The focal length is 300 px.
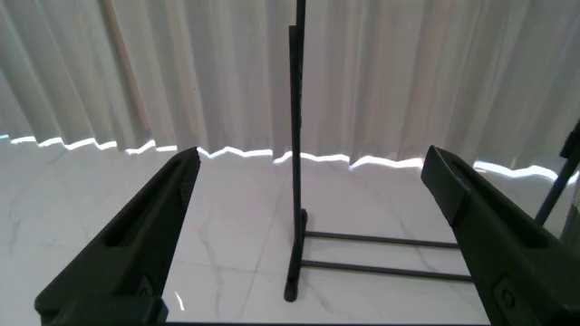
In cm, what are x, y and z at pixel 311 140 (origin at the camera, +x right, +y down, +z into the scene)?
(11.5, -12.2, 152.1)

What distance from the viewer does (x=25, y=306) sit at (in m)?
0.86

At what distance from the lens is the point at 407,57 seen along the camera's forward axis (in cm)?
125.4

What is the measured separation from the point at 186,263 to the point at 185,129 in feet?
2.65

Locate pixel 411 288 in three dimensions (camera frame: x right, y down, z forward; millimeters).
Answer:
(382, 386, 908)

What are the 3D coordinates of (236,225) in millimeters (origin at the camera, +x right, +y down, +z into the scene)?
(-204, 239, 1156)

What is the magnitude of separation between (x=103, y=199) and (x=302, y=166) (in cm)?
92.5

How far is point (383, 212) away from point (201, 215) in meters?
0.75

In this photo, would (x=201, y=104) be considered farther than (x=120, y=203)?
Yes

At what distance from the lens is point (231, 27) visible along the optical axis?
1.26 meters

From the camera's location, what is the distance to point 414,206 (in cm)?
124.0

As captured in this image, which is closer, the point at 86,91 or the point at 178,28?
the point at 178,28

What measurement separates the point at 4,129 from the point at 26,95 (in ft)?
1.14

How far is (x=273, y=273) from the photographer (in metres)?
0.96

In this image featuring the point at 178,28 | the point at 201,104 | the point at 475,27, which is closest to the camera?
the point at 475,27

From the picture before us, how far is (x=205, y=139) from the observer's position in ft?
5.17

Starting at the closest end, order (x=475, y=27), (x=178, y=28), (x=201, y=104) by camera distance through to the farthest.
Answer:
(x=475, y=27) < (x=178, y=28) < (x=201, y=104)

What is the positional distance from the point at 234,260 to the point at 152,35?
1038mm

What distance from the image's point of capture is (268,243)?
1.08 metres

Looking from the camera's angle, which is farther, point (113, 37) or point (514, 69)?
point (113, 37)

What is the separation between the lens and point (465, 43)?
1193 millimetres

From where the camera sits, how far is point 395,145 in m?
1.46

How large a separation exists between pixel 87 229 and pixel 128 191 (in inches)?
9.55
